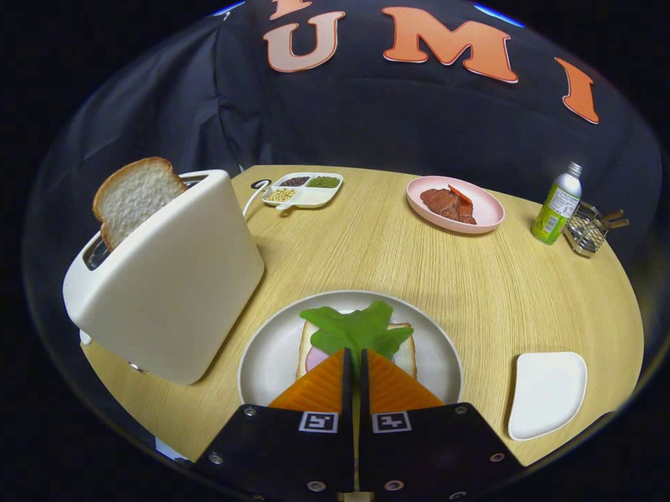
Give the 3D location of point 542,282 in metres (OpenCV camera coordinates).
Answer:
(0.325, 0.053, 0.247)

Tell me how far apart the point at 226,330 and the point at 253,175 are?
1.757 feet

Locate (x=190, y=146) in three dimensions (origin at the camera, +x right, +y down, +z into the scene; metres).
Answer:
(-0.540, -0.444, 0.631)

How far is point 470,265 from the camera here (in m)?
0.29

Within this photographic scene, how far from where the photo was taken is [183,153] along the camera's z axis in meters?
0.63

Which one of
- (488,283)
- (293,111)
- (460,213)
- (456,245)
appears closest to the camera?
(488,283)

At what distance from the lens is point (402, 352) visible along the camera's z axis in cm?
17.6

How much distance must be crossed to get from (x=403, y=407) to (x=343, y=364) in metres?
0.05

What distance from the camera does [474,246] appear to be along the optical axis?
0.32 m

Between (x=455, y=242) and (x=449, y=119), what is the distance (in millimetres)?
419

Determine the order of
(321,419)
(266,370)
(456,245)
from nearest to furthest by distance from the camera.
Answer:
(321,419), (266,370), (456,245)

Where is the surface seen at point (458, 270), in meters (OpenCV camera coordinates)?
(0.170, 0.029, 0.284)

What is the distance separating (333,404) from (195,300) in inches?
6.03

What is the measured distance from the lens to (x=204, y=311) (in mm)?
181

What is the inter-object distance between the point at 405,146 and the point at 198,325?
2.169 ft

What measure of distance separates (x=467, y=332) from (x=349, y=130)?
26.29 inches

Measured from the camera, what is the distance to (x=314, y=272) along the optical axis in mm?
293

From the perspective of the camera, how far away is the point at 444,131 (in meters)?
0.49

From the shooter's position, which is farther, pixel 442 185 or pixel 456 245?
pixel 442 185

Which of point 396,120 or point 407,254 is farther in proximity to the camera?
point 396,120

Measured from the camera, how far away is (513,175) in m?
0.47

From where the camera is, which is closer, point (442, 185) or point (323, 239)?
point (323, 239)

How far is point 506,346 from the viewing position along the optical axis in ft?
0.59
